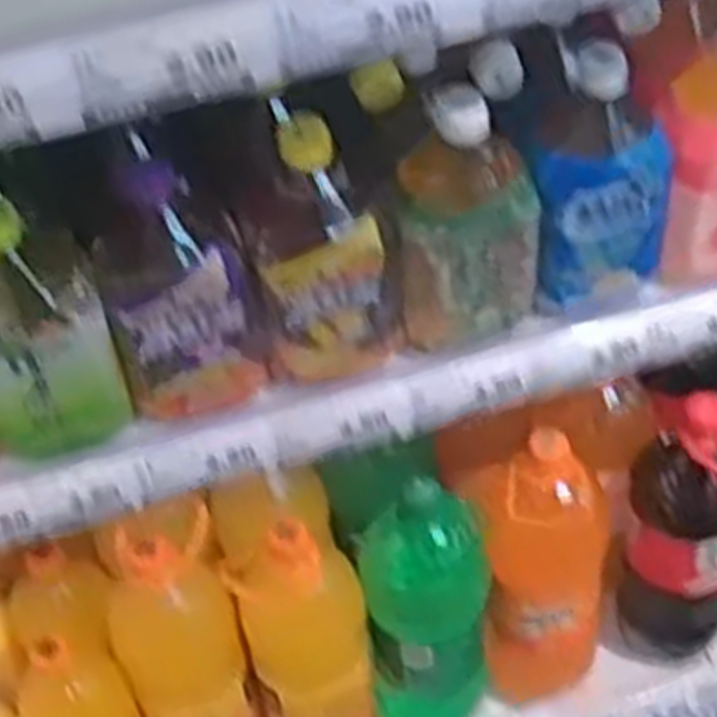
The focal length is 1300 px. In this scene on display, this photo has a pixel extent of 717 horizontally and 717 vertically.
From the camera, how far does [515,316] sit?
0.90 m

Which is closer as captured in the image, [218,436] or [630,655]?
[218,436]

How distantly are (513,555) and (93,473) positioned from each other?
331mm

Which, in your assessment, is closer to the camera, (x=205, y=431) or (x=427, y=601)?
(x=205, y=431)

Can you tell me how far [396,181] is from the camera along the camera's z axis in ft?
2.69

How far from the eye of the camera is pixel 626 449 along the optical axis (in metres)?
1.04

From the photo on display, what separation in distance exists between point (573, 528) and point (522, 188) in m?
0.29

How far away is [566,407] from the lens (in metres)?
1.12

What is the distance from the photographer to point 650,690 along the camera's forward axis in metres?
1.16

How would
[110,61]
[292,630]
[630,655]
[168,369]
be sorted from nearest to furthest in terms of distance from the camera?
[110,61]
[168,369]
[292,630]
[630,655]

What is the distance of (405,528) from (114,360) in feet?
0.84

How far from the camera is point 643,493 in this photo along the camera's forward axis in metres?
1.03

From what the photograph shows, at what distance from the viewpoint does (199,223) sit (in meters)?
0.79

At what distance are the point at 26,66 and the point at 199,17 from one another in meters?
0.09

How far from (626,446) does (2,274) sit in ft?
1.70

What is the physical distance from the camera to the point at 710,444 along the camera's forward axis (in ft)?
3.18

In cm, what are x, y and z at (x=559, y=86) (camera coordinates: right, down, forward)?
(13.4, -18.1, 87.1)

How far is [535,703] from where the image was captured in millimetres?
1138

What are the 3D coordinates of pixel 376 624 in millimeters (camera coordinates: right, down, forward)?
(14, 209, 1010)

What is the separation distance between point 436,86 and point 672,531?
42.2 cm

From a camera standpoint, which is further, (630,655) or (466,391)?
(630,655)

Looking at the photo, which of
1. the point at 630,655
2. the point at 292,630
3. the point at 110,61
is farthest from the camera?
the point at 630,655

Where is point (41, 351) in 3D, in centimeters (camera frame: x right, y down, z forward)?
(-19.6, -0.4, 79.9)
